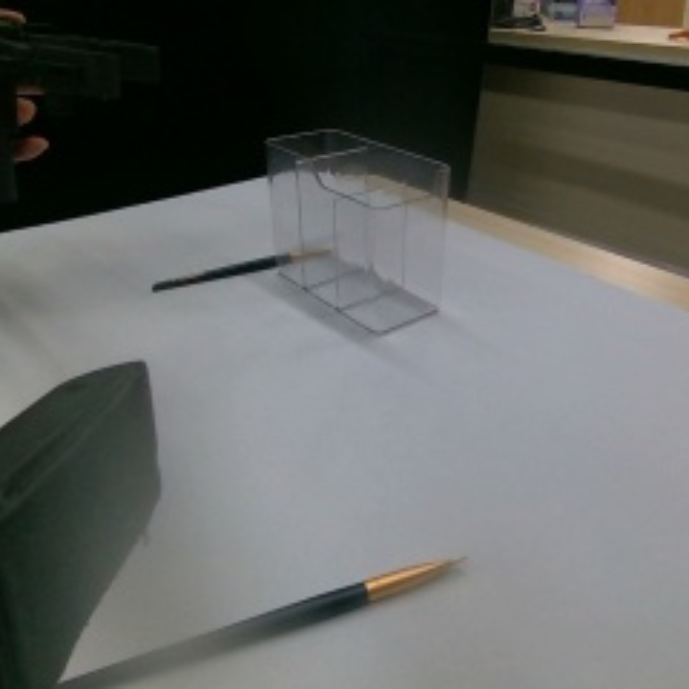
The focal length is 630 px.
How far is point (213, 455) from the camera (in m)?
0.30
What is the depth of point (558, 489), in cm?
28.5
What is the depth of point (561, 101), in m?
1.53
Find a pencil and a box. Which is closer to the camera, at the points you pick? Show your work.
Pencil: pixel (374, 589), depth ≈ 23.2 cm
Box: pixel (331, 176), depth ≈ 41.7 cm
Depths: 23.2 < 41.7
Closer to the camera: pencil
